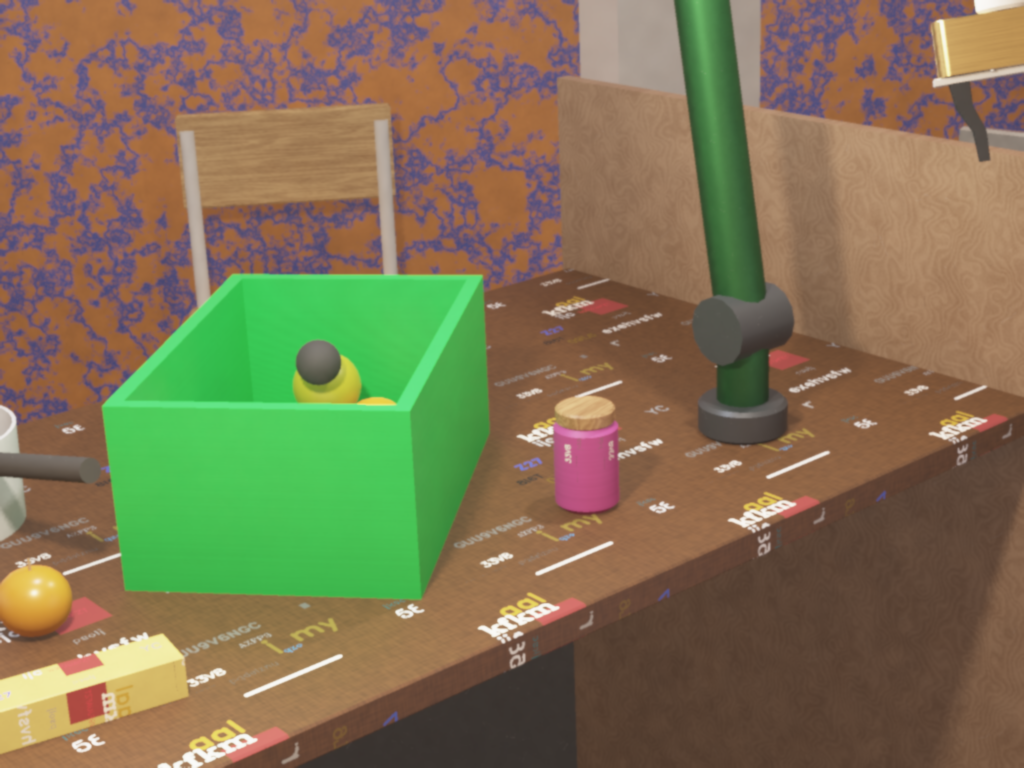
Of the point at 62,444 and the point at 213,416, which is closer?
the point at 213,416

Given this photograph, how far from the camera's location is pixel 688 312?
2.21 m

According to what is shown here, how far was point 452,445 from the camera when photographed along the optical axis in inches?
64.51

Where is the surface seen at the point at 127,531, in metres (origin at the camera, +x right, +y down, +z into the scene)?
(-0.327, 0.125, 1.518)

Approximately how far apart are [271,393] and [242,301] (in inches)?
4.10

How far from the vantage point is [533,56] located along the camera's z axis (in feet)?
12.48

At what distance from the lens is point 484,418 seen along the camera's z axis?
5.967 ft

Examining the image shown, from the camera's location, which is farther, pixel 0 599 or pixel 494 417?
pixel 494 417

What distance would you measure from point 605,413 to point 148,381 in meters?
0.41

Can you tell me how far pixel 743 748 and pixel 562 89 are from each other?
0.91 m

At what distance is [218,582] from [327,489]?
0.444 ft

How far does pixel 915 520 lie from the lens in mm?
2050

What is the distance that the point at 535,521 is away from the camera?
1641mm

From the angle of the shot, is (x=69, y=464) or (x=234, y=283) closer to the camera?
(x=69, y=464)

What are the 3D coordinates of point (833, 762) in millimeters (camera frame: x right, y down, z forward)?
(407, 479, 2256)

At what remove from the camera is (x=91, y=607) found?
151.1 cm

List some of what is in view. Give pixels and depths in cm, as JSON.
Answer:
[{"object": "ball", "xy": [318, 362], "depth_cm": 169.1}]

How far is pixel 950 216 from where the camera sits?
1.91m
